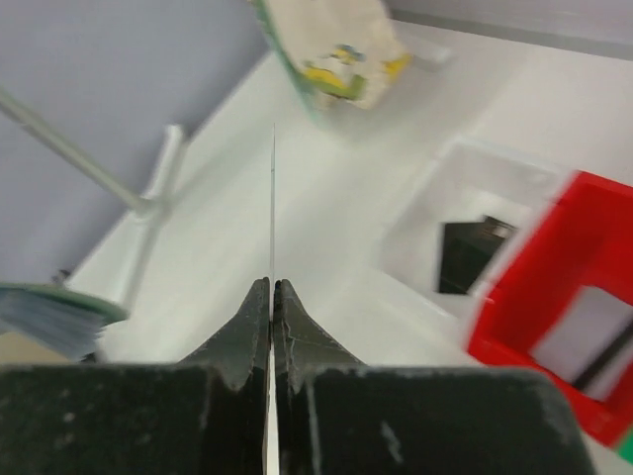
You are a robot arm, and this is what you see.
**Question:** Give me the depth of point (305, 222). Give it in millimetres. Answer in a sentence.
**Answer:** It's roughly 583 millimeters from the lens.

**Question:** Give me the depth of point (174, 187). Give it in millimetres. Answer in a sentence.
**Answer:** It's roughly 736 millimeters from the lens.

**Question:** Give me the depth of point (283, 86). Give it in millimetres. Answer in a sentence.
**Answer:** It's roughly 738 millimeters from the lens.

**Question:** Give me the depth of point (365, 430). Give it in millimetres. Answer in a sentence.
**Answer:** It's roughly 32 millimeters from the lens.

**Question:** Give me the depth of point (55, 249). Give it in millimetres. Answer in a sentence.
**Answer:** It's roughly 752 millimeters from the lens.

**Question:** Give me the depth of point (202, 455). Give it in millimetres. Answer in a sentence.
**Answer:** It's roughly 34 millimeters from the lens.

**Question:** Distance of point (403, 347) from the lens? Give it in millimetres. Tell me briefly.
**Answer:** Depth: 451 millimeters.

